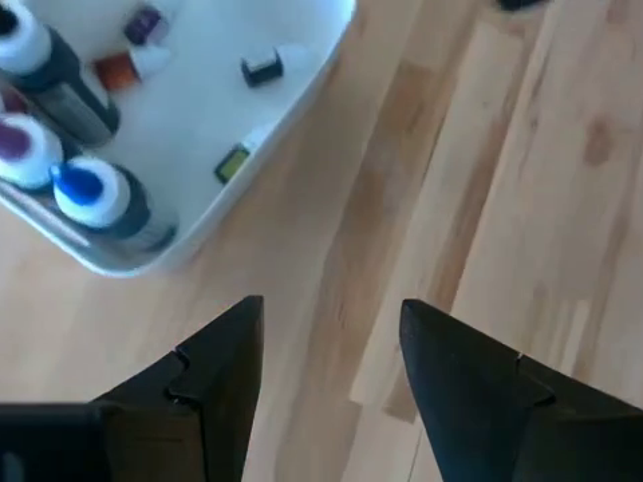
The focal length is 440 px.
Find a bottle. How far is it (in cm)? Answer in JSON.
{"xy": [36, 59], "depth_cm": 20.0}
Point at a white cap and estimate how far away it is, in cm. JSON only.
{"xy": [150, 55], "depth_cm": 28.7}
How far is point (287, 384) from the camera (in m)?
0.27
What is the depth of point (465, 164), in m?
0.30
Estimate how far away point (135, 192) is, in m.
0.20
